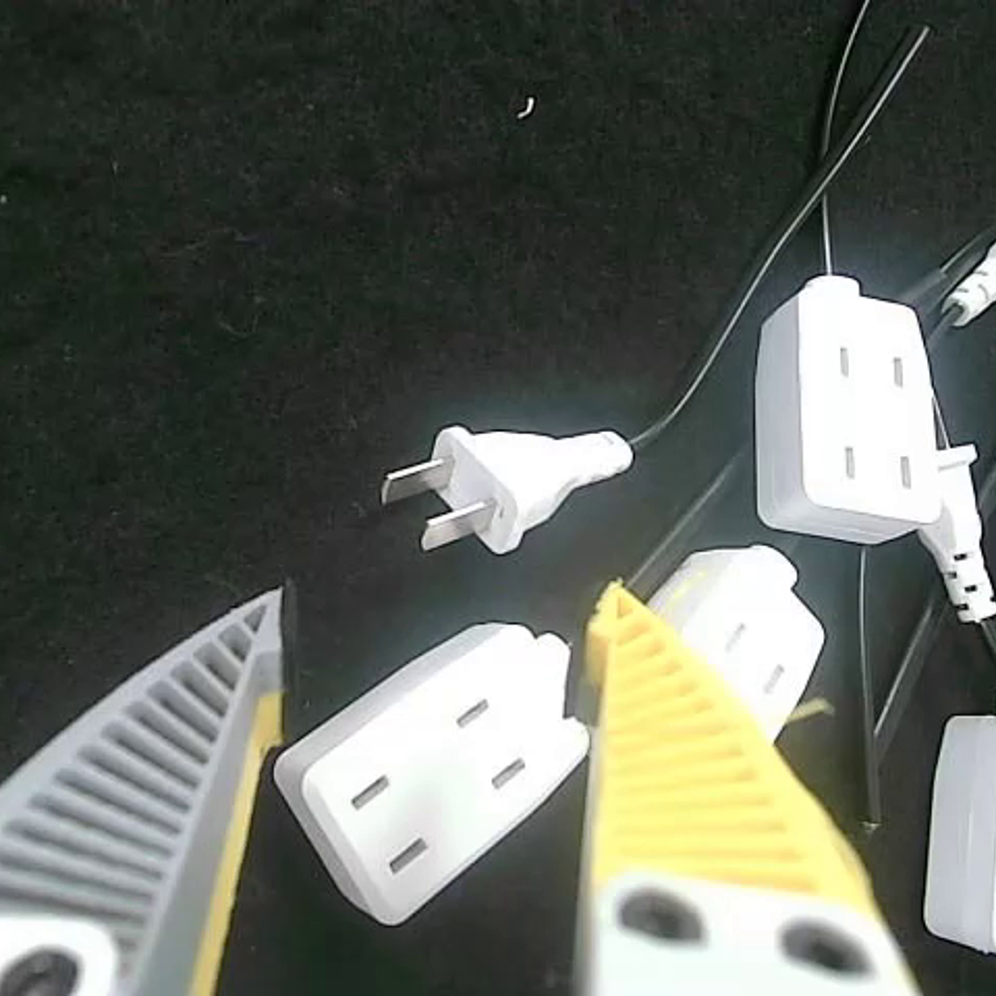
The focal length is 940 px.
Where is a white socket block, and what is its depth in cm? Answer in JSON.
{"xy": [430, 779], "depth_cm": 14.6}
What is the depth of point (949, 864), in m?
0.20
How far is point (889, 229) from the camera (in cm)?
21.3
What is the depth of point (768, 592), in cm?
17.2
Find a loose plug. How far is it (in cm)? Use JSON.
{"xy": [503, 474], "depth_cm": 15.9}
